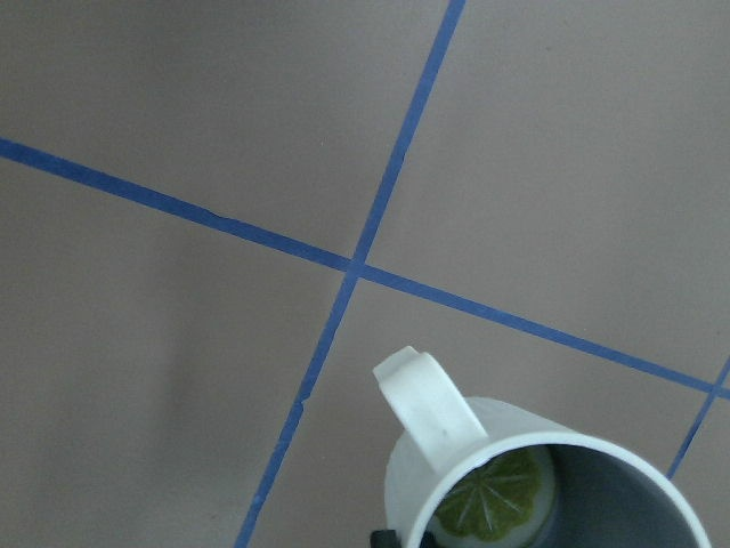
<question>i need the depth for point 87,332
Reply in plain English.</question>
<answer>0.317 meters.</answer>
<question>Is point 638,441 further back in the scene than point 62,372? (Y/N)</question>
<answer>Y.</answer>
<question>Tell me the distance between the camera and point 176,90. Reply in plain English.</question>
<answer>Somewhere near 0.297 meters.</answer>
